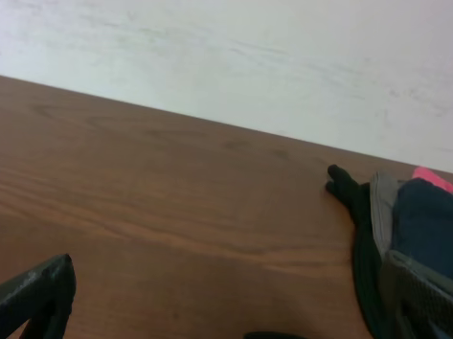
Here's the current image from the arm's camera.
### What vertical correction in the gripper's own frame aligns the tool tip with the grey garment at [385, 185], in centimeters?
12.9 centimeters down

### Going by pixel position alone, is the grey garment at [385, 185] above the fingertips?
yes

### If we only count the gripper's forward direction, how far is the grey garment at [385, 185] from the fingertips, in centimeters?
30.4 centimeters

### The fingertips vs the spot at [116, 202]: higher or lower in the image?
lower

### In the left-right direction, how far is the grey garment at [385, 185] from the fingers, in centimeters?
21.9 centimeters to the right

